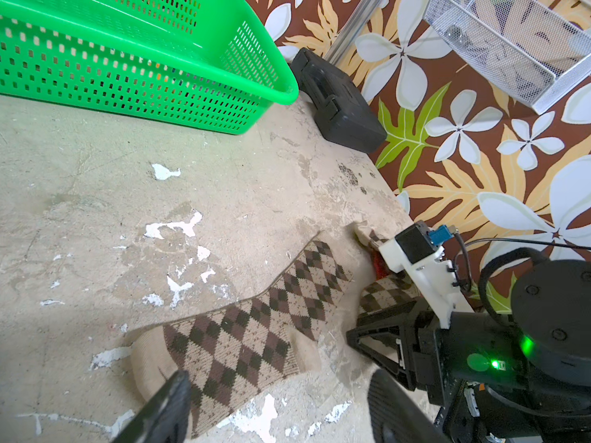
Tell me if the gripper is on the right or left side of the argyle sock near [248, 344] as shown in the photo. Format: JSON
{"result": "right"}
Hey, is the green basket near [181, 62] more than 43 centimetres away from the gripper's fingertips if you measure in a straight line? Format: JSON
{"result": false}
Which vertical direction in the image is the green basket near [181, 62] from the argyle sock near [248, 344]? Answer up or down. Format: JSON
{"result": "up"}
Would the fingertips overshoot the level of the argyle sock near [248, 344] were the gripper moved 20 centimetres forward along its axis? Format: JSON
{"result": true}
